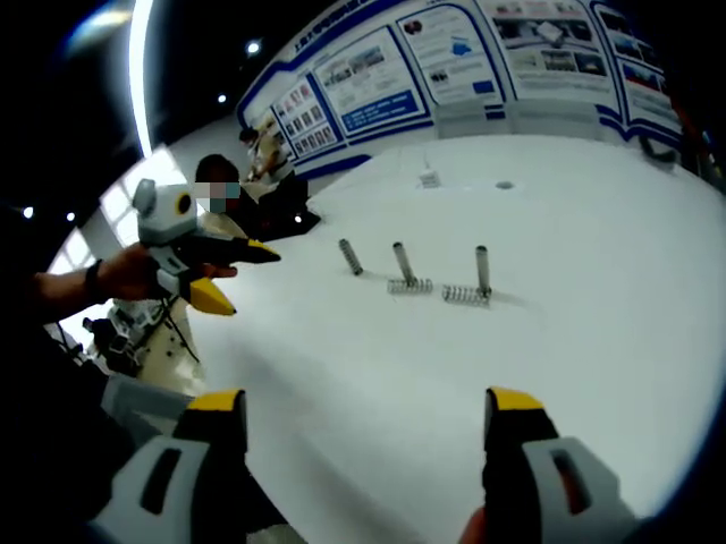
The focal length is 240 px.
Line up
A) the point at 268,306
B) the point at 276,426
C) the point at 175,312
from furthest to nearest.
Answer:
the point at 175,312, the point at 268,306, the point at 276,426

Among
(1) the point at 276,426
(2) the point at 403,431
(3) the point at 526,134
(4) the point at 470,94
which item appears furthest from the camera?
(4) the point at 470,94

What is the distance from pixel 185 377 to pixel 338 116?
3.22 meters

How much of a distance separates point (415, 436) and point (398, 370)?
0.07m

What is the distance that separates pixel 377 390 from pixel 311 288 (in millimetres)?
215

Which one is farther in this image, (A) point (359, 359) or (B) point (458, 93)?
(B) point (458, 93)

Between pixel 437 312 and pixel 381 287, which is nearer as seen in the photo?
pixel 437 312

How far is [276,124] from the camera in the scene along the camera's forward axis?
2.95 meters

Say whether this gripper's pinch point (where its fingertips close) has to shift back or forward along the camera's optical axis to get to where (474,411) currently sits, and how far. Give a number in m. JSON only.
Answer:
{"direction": "forward", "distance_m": 0.025}

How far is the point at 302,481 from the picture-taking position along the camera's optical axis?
0.15 metres

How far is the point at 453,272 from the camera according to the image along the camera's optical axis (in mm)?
276

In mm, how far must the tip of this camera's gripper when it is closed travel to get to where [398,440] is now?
75

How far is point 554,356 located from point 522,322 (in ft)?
0.16

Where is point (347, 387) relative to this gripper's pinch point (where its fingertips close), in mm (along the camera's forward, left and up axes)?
(88, 22, -41)

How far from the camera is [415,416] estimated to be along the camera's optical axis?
16.8cm

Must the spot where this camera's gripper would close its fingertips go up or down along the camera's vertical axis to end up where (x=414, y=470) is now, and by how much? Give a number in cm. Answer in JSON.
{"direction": "down", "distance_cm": 7.9}

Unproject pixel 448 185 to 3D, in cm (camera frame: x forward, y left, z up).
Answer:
(47.8, -18.2, 21.3)

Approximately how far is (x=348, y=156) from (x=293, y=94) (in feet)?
4.11

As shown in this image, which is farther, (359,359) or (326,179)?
(326,179)

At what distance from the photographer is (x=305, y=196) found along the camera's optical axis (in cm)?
56.1

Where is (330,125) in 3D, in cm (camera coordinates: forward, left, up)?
(250.0, 45.3, 195.1)

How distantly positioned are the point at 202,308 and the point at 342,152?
310.4 cm

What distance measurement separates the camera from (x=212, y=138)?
311.1 cm

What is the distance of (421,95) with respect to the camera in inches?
65.38

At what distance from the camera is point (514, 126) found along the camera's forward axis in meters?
0.68

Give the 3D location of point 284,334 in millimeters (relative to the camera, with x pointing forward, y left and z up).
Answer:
(309, 114, -75)

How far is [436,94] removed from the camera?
5.165 ft
